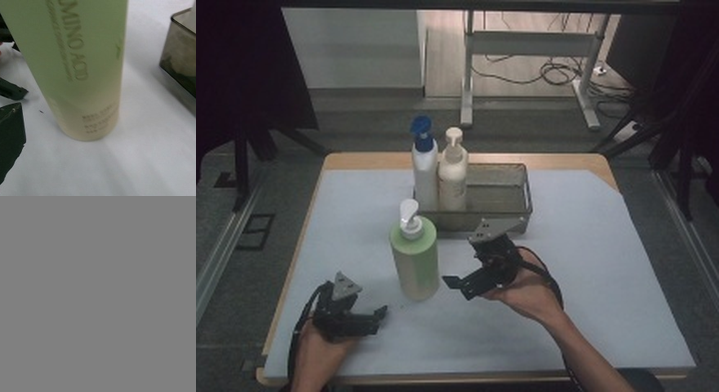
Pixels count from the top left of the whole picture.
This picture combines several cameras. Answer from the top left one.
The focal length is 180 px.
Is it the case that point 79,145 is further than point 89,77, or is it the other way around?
point 79,145

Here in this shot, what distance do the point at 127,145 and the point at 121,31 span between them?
0.436 feet

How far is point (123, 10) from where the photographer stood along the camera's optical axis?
4.06 inches

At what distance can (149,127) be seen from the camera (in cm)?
21.3

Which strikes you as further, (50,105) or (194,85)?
(194,85)

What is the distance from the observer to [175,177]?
0.592 ft

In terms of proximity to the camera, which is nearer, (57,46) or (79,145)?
(57,46)

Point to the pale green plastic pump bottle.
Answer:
(78, 66)

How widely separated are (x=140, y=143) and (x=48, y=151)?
4.14 inches

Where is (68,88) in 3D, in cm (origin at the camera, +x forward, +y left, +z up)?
(12.6, 2.1, 0.7)

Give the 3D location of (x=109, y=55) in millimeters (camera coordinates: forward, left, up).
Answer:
(115, -7, 28)

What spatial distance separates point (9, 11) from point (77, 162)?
0.158 meters

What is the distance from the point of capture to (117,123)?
0.219 metres

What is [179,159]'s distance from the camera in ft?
0.623

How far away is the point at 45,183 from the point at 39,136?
0.056 meters

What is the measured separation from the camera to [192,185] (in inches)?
6.91

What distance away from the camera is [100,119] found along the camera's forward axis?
172mm

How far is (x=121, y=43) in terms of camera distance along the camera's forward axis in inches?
4.74
